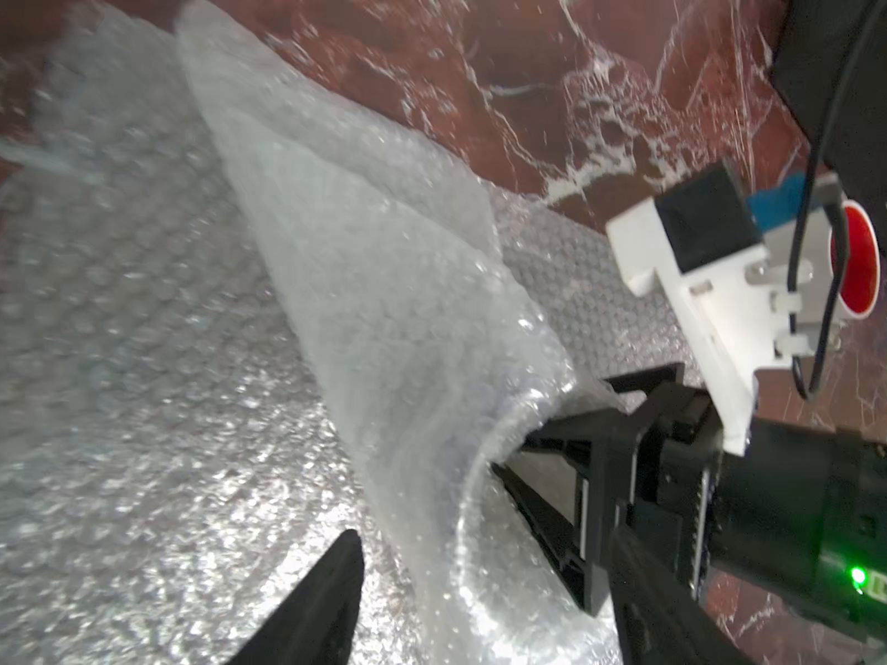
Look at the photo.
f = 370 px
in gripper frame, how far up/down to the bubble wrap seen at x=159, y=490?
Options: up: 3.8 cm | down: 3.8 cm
down: 3.8 cm

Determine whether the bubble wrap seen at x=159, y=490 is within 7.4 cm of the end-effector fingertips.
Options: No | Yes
No

